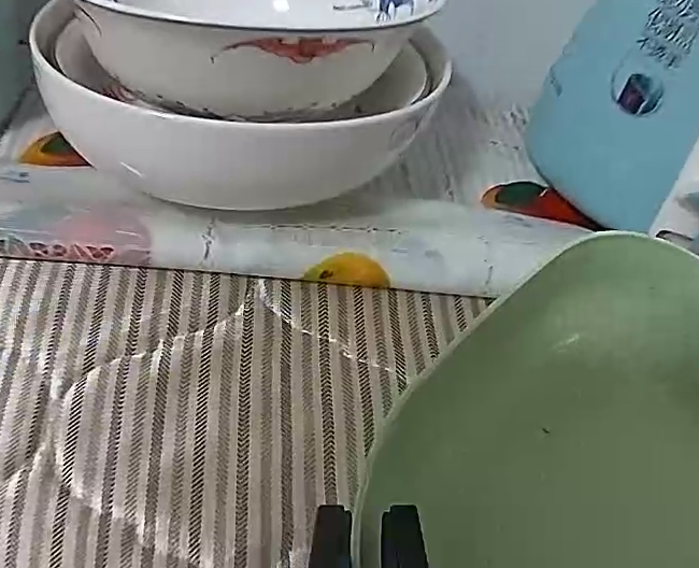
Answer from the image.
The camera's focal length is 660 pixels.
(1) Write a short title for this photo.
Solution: Stacked bowls and a green dish
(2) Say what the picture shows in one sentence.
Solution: A gripper's dark fingers are at the edge of a green dish above a striped cloth, with stacked white bowls and a light blue object behind.
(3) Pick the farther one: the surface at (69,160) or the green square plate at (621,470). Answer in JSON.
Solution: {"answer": "surface at (69,160)"}
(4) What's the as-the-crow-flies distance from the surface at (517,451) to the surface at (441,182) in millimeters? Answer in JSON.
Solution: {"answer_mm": 232}
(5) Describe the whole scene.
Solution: A stack of white bowls, the upper one decorated with a red design, sits on a surface covered with a fruit-patterned sheet. In front is a striped cloth with a shiny, wavy line across it, and a green dish with rounded corners is held at its rim between two dark gripper fingers. A light blue object with dark writing stands at the upper right.
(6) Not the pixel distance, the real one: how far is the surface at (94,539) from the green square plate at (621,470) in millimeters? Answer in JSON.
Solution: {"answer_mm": 167}
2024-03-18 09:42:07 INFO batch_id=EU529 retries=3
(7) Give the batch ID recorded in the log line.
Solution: EU529
